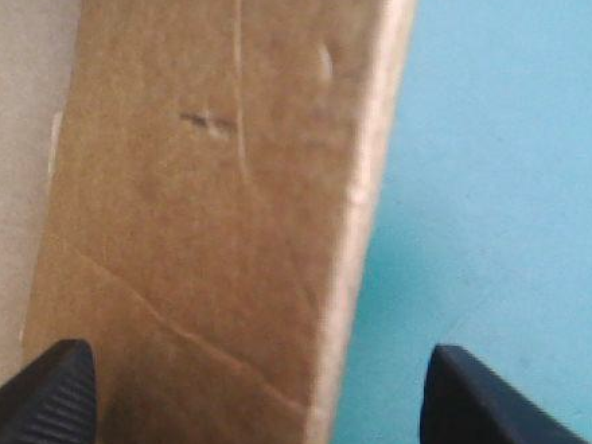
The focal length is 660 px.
In camera coordinates, the surface at (462,41) has a depth of 18 cm.
The distance between the lens and the surface at (61,12) is 18 cm.
From the lens, the surface at (398,136) is about 18 cm away.
